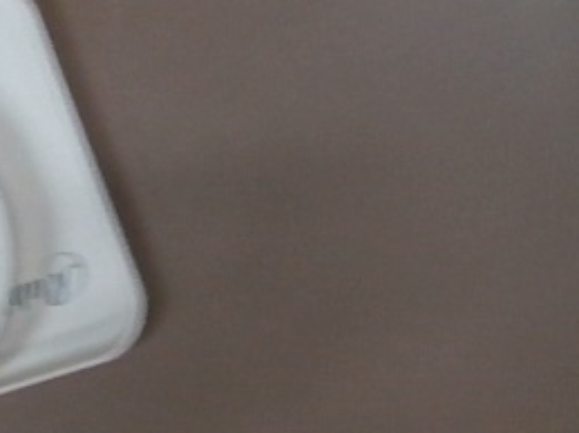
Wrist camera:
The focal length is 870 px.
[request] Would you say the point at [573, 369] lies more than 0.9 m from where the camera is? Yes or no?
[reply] No.
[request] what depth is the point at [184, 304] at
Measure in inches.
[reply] 18.0 in.
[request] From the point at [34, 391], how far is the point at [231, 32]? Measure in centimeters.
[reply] 22.6 cm.
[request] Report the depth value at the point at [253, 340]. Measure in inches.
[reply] 18.0 in.
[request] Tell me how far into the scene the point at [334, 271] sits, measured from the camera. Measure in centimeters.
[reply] 44.7 cm.
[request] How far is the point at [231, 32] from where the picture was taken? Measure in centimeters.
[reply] 43.0 cm.
